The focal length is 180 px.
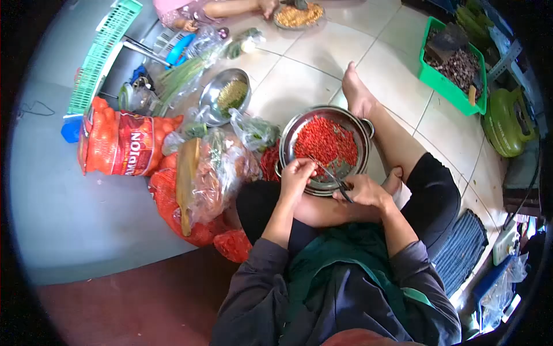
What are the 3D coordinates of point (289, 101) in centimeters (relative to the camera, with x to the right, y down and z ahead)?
(2.6, -27.7, 59.8)

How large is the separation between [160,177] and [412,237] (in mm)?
810

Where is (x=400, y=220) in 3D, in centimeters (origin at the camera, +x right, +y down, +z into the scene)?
(25.7, 9.1, 31.4)

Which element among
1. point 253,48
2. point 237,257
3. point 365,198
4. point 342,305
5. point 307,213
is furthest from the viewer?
point 253,48

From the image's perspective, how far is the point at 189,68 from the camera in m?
0.68

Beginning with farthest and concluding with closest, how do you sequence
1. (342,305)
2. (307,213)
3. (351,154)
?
1. (351,154)
2. (307,213)
3. (342,305)

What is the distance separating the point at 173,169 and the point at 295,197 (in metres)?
0.49

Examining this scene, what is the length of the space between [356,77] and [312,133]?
24.0cm

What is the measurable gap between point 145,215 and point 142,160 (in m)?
0.23

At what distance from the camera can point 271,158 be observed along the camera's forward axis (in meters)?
0.61

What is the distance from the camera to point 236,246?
596mm

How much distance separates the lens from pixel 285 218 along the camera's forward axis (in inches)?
15.98

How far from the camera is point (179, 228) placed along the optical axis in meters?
0.55

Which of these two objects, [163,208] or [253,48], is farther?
[253,48]

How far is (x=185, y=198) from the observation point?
562 mm

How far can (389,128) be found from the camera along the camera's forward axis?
401 mm

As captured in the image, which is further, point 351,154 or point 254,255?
point 351,154

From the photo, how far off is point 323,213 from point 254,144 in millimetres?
305

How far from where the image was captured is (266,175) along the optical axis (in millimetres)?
605

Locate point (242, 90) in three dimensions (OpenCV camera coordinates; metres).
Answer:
(-0.161, -0.357, 0.651)

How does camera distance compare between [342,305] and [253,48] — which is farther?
[253,48]

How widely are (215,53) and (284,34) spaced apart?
352 mm

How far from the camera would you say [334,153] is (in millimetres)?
536
